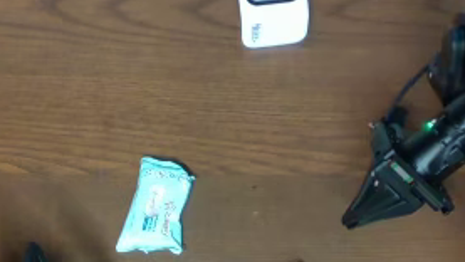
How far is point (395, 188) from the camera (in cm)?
77.2
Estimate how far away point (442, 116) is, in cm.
75.7
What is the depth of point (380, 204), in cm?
78.6
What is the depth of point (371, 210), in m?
0.80
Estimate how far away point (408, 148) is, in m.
0.77
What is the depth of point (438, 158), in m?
0.76
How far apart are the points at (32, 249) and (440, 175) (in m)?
0.41
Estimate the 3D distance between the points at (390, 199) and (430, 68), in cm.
16.1
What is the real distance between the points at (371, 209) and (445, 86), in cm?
14.6
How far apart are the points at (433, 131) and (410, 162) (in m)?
0.04
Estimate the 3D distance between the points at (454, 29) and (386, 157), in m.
0.13
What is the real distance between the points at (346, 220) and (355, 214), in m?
0.01
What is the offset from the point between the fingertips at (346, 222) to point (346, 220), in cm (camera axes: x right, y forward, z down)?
-0.1, -0.9, -0.2
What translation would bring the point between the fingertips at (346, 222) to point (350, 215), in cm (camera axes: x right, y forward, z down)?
0.2, -1.0, -0.7
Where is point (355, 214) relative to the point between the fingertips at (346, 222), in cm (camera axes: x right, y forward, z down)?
0.6, -1.9, -0.9
